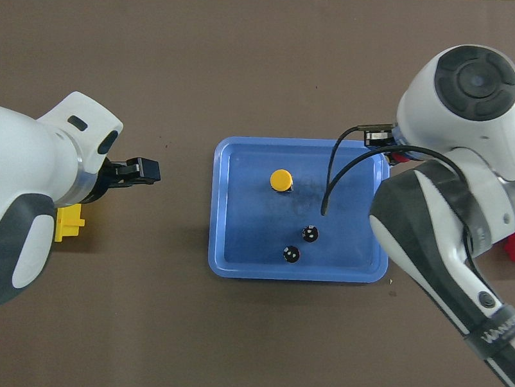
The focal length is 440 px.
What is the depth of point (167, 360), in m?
0.817
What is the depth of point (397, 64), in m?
0.885
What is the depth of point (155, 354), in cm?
81.9
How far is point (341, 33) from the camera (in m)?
0.890
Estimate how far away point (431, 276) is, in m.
0.372
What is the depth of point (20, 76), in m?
0.882
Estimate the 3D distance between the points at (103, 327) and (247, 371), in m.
0.280
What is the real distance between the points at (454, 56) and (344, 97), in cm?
52.0
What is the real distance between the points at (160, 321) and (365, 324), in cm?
38.6
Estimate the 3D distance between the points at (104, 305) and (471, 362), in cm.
68.9
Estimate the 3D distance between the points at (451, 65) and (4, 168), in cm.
37.1
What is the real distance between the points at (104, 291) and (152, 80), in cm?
41.8
